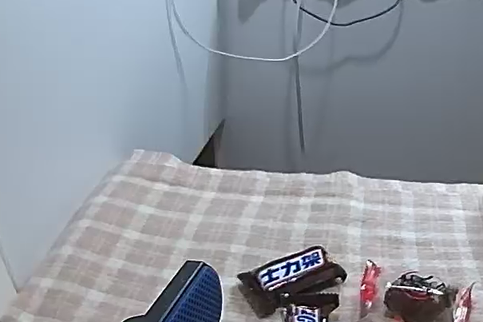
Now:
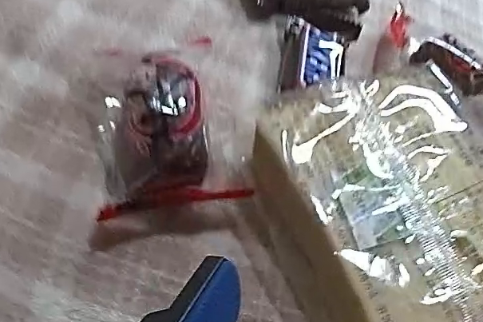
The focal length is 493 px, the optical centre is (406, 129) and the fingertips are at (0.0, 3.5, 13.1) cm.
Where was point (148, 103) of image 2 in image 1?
out of view
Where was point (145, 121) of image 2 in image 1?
out of view
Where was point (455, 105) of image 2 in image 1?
out of view
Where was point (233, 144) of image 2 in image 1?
out of view
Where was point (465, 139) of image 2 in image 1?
out of view
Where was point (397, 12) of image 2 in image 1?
[370, 268]
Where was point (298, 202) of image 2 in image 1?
out of view
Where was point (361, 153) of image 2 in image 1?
out of view
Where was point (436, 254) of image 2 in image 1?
out of view
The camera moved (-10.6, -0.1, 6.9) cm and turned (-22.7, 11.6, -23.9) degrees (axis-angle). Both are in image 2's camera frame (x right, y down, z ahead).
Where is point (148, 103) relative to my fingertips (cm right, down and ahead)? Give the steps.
Same point in image 1: out of view, so can't triangulate
Estimated depth ≈ 14.1 cm
Right of the camera ≈ -8.2 cm
Down from the camera ≈ -0.8 cm
From the fingertips = (right, down, depth) - fingertips = (-8.2, -0.8, 14.1) - (0.0, 3.5, 13.1) = (-8.2, -4.3, 1.0) cm
If I closed now, would that point be between the fingertips? no
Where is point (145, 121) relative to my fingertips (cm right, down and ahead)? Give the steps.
Same point in image 1: out of view, so can't triangulate
Estimated depth ≈ 14.0 cm
Right of the camera ≈ -8.2 cm
Down from the camera ≈ -0.3 cm
From the fingertips = (right, down, depth) - fingertips = (-8.2, -0.3, 14.0) - (0.0, 3.5, 13.1) = (-8.2, -3.8, 0.9) cm
If I closed now, would that point be between the fingertips? no
